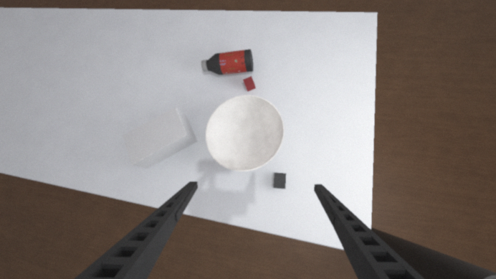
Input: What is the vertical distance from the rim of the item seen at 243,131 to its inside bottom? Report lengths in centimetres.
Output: 5.5 cm
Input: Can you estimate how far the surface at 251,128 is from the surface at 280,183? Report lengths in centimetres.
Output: 15.1 cm
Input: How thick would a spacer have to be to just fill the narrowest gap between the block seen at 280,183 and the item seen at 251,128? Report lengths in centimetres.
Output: 3.4 cm
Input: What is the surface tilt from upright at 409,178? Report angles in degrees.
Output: 90°
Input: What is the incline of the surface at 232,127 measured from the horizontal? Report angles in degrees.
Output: 38°
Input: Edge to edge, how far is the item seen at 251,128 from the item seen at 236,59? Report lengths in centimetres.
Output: 9.3 cm
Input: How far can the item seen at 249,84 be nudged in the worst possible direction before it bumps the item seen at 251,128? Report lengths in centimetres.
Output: 5.1 cm
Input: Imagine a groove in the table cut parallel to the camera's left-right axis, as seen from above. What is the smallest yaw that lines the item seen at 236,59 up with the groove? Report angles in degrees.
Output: 1°
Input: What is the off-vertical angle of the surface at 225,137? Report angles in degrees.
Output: 49°
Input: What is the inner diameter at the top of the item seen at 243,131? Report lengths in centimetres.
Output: 17.0 cm
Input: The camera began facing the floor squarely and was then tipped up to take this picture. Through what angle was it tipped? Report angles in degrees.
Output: 20°
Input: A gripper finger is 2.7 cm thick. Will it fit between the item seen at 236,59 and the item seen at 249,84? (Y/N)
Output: N
